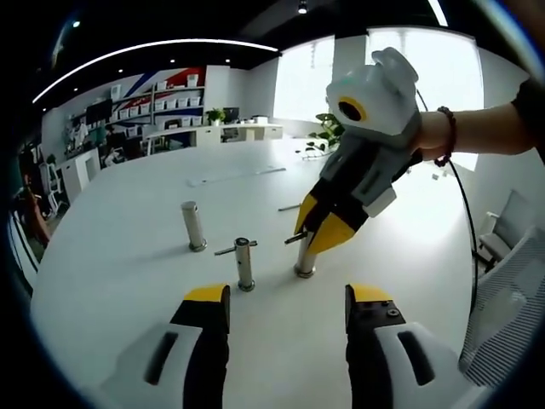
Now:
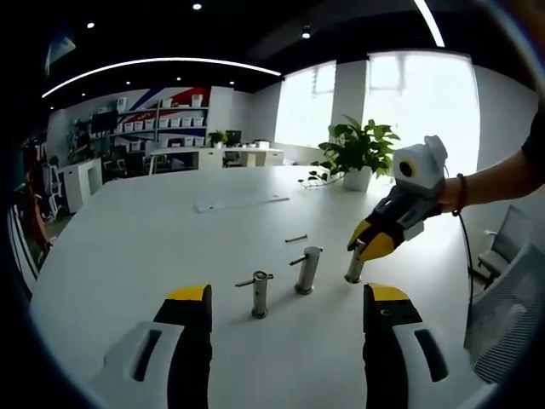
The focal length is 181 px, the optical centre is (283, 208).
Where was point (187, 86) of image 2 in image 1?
[182, 67]
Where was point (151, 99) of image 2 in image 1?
[145, 83]
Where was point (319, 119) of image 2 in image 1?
[318, 93]
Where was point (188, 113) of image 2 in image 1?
[184, 94]
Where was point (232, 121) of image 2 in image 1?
[229, 98]
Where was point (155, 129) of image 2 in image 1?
[151, 112]
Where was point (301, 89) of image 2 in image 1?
[299, 63]
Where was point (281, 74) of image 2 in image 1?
[278, 50]
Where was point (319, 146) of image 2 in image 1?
[317, 117]
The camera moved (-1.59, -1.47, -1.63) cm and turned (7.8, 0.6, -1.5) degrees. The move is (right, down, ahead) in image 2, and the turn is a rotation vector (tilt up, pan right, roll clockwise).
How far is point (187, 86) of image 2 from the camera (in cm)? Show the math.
Same point in image 1: (182, 67)
Lens distortion: too large to triangulate
Depth ≈ 370.5 cm
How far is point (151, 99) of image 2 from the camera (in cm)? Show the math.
Same point in image 1: (145, 83)
Lens distortion: too large to triangulate
Depth ≈ 326.0 cm
